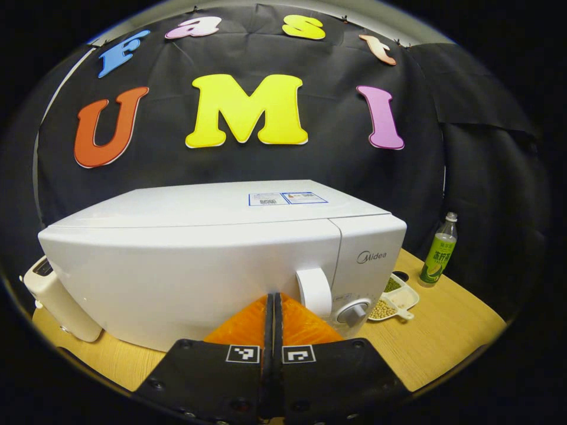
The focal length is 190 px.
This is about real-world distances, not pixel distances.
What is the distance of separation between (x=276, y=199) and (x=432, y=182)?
0.792 m

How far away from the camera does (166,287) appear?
4.43 inches

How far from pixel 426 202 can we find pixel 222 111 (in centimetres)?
85.1

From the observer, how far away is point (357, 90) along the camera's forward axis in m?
0.486

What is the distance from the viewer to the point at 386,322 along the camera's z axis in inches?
10.04

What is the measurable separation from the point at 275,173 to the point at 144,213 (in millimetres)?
396

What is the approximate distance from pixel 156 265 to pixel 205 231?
4.7 centimetres

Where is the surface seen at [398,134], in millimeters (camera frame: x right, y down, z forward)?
(419, -324, 537)

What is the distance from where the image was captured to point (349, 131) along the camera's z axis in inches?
20.20

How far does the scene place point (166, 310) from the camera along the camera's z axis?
0.119 meters

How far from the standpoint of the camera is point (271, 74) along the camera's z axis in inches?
17.28

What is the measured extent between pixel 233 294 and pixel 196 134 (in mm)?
480

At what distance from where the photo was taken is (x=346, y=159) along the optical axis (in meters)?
0.531

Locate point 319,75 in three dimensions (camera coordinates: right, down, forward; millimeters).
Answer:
(124, -521, 464)

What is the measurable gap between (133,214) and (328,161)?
1.651ft

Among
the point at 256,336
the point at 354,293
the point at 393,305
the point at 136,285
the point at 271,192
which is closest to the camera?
the point at 256,336

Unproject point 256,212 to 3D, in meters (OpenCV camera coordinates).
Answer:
(-0.023, 0.000, 0.161)

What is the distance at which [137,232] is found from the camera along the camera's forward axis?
0.113 m

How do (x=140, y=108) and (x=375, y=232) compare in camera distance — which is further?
(x=140, y=108)

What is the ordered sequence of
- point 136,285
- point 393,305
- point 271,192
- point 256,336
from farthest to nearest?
point 393,305 > point 271,192 > point 136,285 > point 256,336

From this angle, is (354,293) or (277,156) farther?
(277,156)

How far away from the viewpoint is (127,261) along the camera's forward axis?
0.330ft

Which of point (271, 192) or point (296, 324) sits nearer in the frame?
point (296, 324)
